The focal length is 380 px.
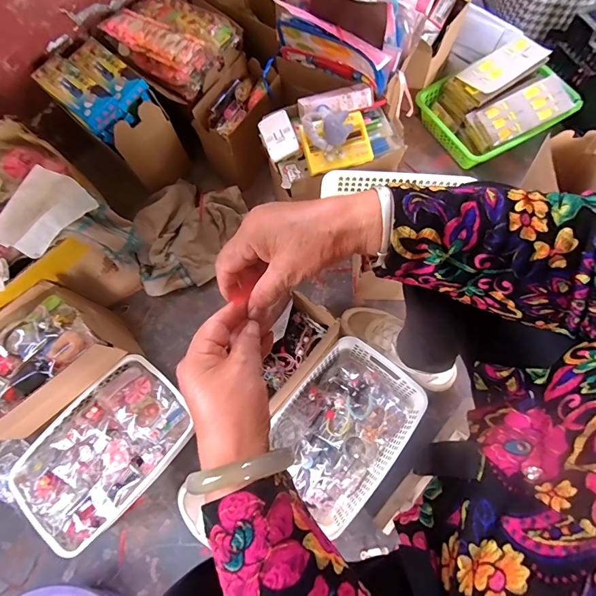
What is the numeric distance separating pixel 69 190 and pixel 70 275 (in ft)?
0.480

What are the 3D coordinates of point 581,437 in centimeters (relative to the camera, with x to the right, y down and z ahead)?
(16.0, 7.9, 21.7)

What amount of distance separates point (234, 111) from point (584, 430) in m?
0.841

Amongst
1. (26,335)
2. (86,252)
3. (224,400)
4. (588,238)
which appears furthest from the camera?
(86,252)

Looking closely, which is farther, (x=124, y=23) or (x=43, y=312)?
(x=124, y=23)

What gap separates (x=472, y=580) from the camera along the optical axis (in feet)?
0.726

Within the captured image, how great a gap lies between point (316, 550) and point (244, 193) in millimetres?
787

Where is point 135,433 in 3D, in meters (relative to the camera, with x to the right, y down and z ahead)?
(-0.279, 0.232, 0.655)

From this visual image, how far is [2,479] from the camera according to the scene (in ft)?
2.382

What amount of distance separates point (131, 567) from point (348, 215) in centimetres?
74.9

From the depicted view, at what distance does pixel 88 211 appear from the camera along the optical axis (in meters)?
0.638

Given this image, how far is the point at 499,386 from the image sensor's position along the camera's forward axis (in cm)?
39.9

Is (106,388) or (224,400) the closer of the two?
(224,400)

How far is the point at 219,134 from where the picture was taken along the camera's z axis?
79.1cm

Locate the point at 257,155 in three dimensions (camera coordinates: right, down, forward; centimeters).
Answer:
(-9.0, -31.6, 84.7)

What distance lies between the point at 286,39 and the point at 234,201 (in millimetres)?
328

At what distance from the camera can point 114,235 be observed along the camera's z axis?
68.8cm

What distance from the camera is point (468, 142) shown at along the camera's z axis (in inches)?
36.58

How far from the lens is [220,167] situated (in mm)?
886

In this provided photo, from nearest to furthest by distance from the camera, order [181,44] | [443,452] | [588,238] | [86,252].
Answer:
[588,238]
[443,452]
[86,252]
[181,44]

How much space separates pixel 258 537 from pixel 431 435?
0.580 m

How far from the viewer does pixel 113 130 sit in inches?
29.62

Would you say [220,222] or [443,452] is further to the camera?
[220,222]
